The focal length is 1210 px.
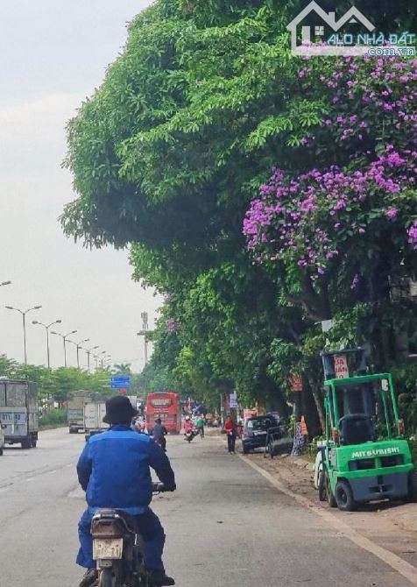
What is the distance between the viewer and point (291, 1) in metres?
18.1

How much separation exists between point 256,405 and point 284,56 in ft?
123

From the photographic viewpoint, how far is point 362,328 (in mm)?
22891

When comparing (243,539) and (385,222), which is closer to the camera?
(243,539)

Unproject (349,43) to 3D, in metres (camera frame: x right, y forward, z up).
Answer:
(2.27, 19.52, 4.03)

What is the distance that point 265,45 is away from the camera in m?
20.4

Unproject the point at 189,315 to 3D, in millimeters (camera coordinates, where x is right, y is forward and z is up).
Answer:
(-666, 42781, -789)

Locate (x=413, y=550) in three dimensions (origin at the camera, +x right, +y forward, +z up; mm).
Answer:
(2342, 13859, -2944)

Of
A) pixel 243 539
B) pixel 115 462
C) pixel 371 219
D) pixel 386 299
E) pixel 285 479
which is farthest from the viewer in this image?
pixel 285 479

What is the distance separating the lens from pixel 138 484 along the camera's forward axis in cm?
801

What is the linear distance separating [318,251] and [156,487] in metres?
11.7

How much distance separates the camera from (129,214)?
24609 millimetres

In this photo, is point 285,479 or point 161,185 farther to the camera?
point 285,479

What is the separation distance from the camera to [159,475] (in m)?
8.38

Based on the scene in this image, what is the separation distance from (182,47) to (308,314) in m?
7.03

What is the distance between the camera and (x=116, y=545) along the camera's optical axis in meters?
7.55

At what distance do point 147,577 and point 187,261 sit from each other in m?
20.7

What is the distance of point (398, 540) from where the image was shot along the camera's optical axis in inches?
592

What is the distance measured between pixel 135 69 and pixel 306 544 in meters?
12.7

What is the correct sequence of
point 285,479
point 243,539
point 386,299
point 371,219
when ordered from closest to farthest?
point 243,539
point 371,219
point 386,299
point 285,479

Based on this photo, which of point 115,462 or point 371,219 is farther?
point 371,219

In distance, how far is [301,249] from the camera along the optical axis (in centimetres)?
1995

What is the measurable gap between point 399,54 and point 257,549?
29.4 ft
